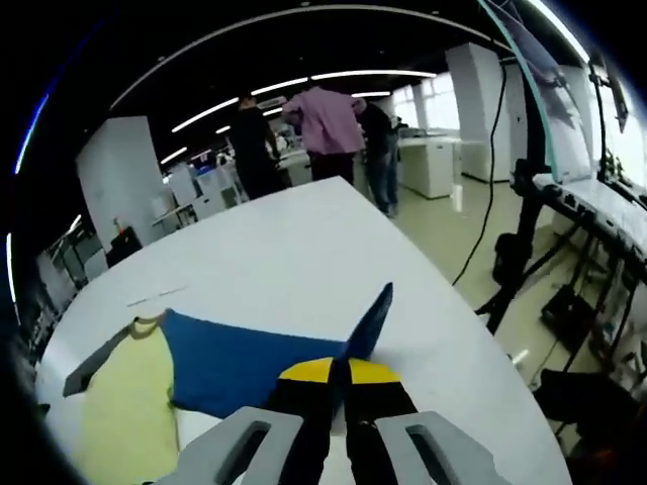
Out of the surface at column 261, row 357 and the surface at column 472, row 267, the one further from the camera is the surface at column 472, row 267.
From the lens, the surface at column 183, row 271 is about 47cm away.
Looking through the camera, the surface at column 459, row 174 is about 334cm away.
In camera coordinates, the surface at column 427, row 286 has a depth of 27cm.
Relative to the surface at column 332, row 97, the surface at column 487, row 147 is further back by 118cm.
